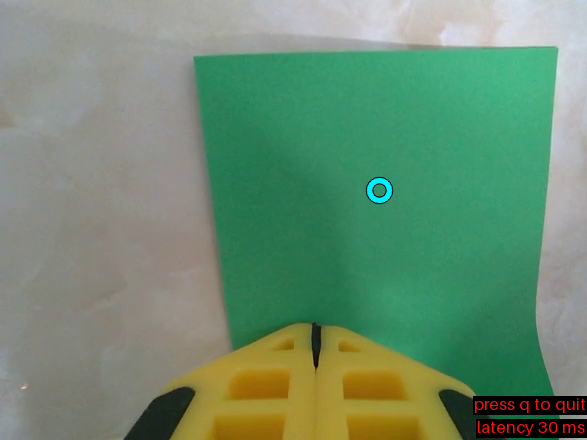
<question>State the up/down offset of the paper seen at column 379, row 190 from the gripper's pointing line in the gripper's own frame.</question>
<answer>up: 34 millimetres</answer>
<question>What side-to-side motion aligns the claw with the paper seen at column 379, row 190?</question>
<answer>right: 15 millimetres</answer>
